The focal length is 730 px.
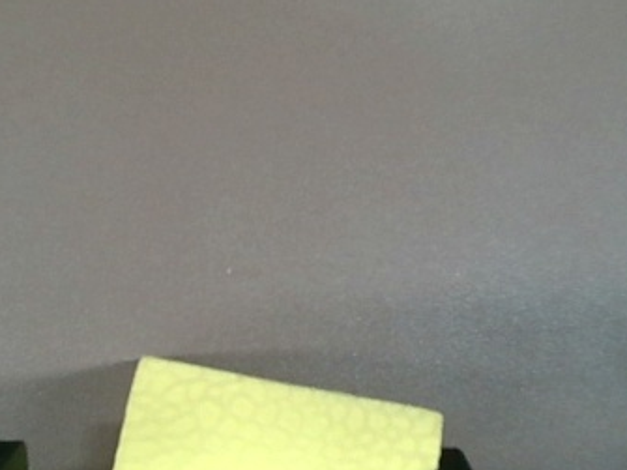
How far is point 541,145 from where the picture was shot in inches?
8.82

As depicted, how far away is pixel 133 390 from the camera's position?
138mm

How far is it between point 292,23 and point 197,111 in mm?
40

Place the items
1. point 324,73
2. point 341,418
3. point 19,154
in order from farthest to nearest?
point 324,73, point 19,154, point 341,418

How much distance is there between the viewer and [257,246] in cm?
20.2

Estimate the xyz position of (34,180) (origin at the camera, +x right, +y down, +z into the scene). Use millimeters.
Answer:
(-76, -15, 193)

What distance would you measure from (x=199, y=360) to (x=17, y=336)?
4.8cm

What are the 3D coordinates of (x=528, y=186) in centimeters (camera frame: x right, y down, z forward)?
(6.4, -1.5, 22.1)

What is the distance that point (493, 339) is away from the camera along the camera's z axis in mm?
210

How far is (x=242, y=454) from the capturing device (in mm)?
132

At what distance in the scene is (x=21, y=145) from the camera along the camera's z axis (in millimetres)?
194

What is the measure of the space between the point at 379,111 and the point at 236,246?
5.9cm

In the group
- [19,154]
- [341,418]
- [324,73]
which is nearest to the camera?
[341,418]

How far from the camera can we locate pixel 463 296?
0.211 m

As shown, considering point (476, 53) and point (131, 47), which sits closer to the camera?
point (131, 47)

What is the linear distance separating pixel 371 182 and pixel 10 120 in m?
0.103

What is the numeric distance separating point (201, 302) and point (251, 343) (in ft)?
0.058

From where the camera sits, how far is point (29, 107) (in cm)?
19.6

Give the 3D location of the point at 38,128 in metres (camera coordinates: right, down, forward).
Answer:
(-0.076, -0.030, 0.196)

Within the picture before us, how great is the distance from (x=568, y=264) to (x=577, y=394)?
0.037 m

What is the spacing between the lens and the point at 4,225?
0.190 metres

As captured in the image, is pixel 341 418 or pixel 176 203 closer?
pixel 341 418
